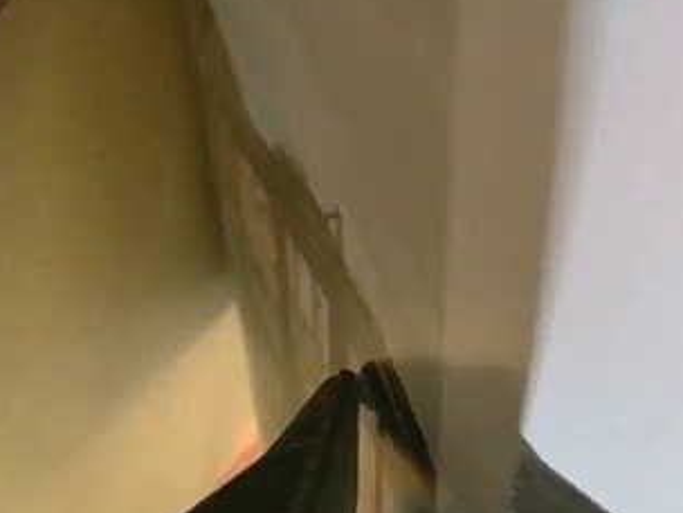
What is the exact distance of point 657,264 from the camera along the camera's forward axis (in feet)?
2.39

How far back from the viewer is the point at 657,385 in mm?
768

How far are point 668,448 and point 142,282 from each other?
1.920ft

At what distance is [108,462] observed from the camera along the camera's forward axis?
0.38m

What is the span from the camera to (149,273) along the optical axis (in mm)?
333

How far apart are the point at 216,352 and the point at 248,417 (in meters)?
0.09

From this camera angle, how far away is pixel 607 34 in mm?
679

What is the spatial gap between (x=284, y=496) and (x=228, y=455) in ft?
1.36

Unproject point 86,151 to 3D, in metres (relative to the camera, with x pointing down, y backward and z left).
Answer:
(-0.028, -0.269, 0.068)

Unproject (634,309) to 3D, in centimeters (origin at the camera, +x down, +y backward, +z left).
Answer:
(4.2, -75.2, -23.2)

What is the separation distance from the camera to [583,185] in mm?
732

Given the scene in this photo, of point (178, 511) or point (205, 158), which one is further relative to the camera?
point (178, 511)

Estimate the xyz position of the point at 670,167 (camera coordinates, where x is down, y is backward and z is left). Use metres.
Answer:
(-0.065, -0.695, -0.241)

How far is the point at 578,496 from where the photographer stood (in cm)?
9.4

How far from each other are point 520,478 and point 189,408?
336 mm

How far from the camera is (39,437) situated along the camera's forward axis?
32.1 cm

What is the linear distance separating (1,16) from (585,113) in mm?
558

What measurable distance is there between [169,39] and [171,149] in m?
0.04

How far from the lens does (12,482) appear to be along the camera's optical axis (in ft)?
1.05
